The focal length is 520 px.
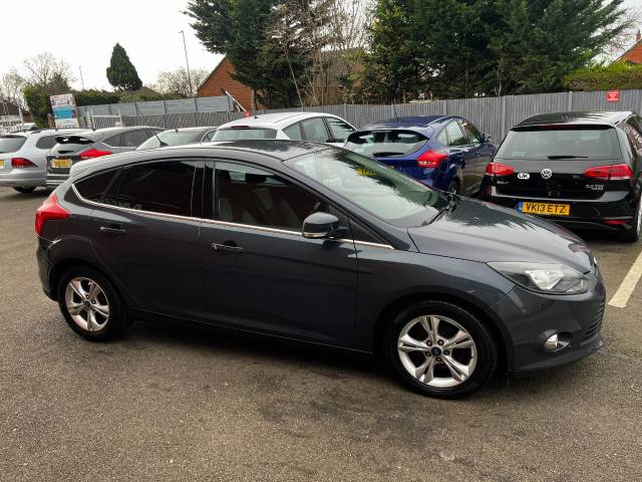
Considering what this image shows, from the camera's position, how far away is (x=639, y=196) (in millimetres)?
5809

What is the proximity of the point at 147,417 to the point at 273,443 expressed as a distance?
0.83 m

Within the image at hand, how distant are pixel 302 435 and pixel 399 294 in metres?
0.96

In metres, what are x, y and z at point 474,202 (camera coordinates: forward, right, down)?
(4.12, 1.21, -0.30)

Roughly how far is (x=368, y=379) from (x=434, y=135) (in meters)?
4.60

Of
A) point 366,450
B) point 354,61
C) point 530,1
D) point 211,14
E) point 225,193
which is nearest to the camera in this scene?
point 366,450

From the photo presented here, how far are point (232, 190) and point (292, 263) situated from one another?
2.32 ft

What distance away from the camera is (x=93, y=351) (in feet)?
13.3

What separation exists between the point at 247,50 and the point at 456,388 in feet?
84.8

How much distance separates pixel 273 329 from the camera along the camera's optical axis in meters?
3.46

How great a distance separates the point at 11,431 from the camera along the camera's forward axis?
303 centimetres

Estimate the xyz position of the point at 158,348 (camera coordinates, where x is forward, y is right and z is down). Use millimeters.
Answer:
(4066, -1261, 839)

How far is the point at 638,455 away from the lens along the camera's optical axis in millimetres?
2566

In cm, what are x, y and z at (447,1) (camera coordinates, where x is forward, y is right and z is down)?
(1741, 423, -797)

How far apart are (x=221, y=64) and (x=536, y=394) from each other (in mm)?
45475

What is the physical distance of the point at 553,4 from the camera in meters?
16.3

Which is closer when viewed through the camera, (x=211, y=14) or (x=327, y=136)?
(x=327, y=136)

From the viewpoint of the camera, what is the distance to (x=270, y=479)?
2.53 meters

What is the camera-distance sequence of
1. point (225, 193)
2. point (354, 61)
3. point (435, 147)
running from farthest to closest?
point (354, 61)
point (435, 147)
point (225, 193)

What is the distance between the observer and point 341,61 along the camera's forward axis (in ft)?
74.1

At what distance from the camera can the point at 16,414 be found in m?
3.21

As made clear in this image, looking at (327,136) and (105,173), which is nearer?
(105,173)

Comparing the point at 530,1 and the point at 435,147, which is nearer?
the point at 435,147
